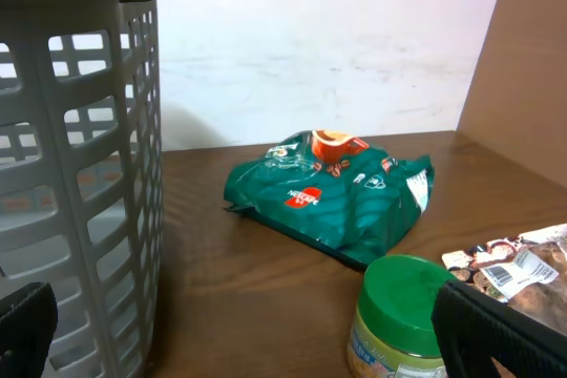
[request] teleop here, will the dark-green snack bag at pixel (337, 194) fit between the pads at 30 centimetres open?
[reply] Yes.
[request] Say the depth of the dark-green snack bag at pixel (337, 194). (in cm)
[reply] Approx. 36.2 centimetres.
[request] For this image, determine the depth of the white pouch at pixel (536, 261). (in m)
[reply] Approx. 0.303 metres.
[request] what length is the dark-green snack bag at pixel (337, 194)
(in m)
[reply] Approx. 0.189 metres.
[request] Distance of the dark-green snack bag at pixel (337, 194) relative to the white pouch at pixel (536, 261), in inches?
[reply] Approx. 7.3 inches.
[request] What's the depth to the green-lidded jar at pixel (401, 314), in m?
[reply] Approx. 0.203 metres.
